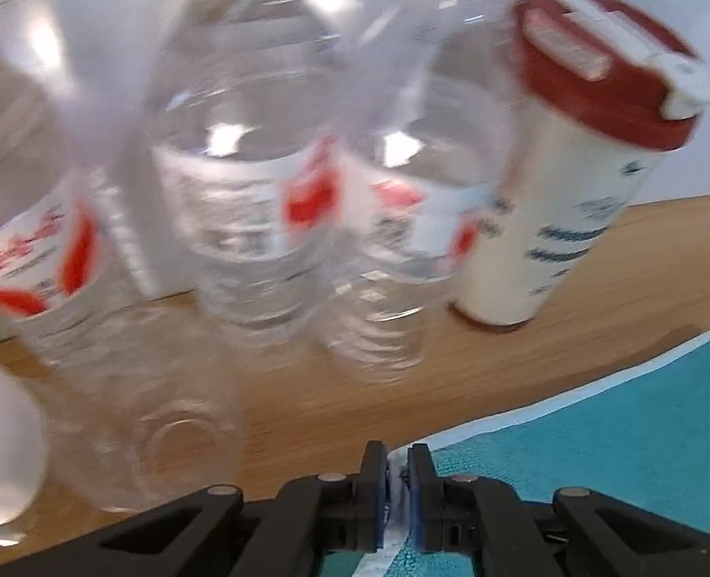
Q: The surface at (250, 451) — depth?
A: around 252 millimeters
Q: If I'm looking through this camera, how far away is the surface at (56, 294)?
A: around 166 millimeters
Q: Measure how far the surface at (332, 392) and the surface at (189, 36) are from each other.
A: around 196 millimeters
